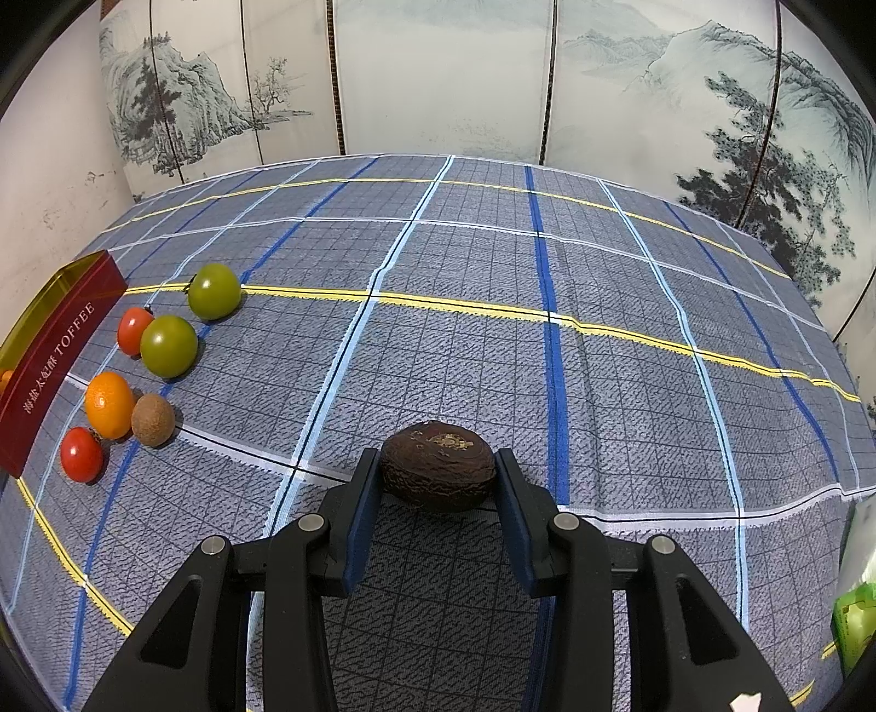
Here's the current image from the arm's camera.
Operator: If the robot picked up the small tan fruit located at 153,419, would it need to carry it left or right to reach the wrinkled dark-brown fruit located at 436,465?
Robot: right
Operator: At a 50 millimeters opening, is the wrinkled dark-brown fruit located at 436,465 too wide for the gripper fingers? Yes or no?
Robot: no
